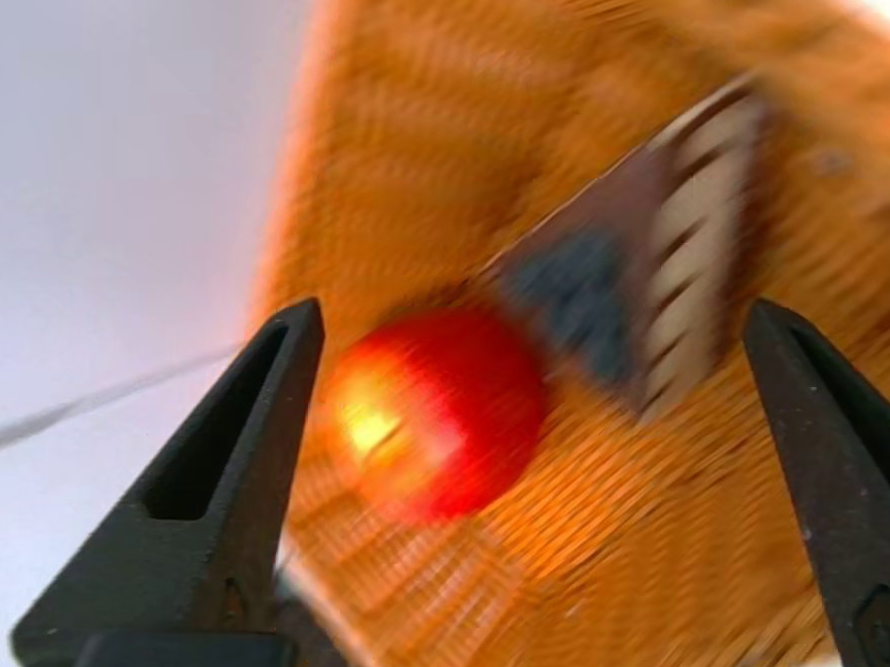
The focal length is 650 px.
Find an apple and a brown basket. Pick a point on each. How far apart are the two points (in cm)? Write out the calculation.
Apple: at (434, 390), depth ≈ 22.8 cm
Brown basket: at (617, 586), depth ≈ 24.7 cm
Offset in the image plane ≈ 10.2 cm
Depth offset = 24.7 - 22.8 = 1.9 cm
Total distance = √(offset in the image plane² + depth offset²) = √(10.2² + 1.9²) = 10.4 cm
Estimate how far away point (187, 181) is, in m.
0.298
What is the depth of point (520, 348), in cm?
24.0
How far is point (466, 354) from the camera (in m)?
0.231
